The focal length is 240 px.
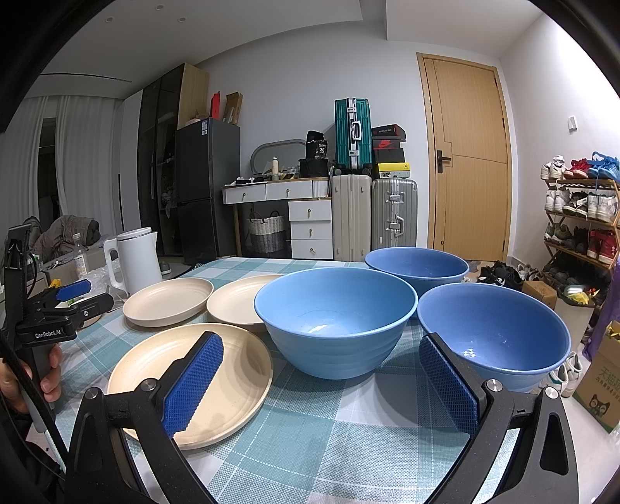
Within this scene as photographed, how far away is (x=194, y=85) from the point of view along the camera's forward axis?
207.0 cm

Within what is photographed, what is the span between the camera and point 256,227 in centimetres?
222.1

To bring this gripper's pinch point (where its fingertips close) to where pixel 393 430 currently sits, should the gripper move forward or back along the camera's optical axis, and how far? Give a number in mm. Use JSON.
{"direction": "forward", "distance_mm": 44}

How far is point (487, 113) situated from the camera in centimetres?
191.7

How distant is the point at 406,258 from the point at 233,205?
2316 millimetres

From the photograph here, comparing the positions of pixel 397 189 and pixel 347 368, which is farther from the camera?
pixel 397 189

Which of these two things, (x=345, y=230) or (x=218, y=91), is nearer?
(x=345, y=230)

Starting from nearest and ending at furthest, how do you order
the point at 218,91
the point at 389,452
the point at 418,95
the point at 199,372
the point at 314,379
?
the point at 199,372
the point at 389,452
the point at 314,379
the point at 418,95
the point at 218,91

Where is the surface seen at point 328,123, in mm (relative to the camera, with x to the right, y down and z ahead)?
(75, -1615, 2319)

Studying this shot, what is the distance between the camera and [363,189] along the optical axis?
183.5 cm

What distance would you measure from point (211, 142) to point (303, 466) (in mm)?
2636

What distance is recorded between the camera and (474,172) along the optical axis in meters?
2.204

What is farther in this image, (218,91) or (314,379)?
(218,91)

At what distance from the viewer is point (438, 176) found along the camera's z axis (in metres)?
2.323

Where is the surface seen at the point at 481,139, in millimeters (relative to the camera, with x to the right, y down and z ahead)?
(1920, -1534, 2057)

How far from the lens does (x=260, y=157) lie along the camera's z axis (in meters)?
2.506

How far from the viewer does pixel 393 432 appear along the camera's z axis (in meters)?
0.171

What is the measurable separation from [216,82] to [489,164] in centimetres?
373.8

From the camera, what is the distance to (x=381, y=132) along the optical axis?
1902 mm

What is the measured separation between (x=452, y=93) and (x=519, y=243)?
197.9cm

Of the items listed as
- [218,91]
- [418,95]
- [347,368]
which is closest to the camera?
[347,368]

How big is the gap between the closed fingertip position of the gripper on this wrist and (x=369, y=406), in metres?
0.138

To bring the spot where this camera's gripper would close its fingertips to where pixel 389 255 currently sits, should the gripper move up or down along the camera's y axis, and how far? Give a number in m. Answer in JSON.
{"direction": "up", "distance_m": 0.061}

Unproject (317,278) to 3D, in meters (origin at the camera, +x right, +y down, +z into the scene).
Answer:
(-0.006, 0.017, 0.344)

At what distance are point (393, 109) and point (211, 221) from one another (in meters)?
2.363

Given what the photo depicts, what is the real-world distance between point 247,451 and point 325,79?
308.7cm

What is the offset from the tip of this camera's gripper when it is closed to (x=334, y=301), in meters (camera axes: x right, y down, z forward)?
(0.017, 0.013, 0.217)
